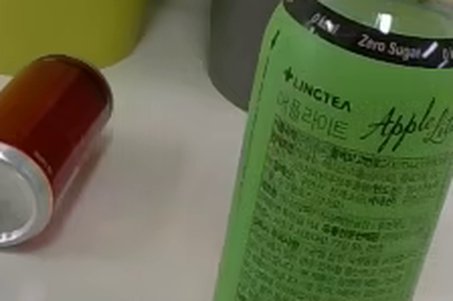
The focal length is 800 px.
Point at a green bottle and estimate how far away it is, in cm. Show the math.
Location: (350, 233)
Edges: (242, 134), (450, 186)
Apparent size = √((450 − 242)² + (186 − 134)²) = 214 px
Physical size ≈ 6.0 cm
Depth = focal length × physical size ÷ apparent size = 800 × 6.0 ÷ 214 = 22.4 cm
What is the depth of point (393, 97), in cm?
19.7
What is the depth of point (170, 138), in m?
0.47
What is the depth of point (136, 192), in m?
0.41
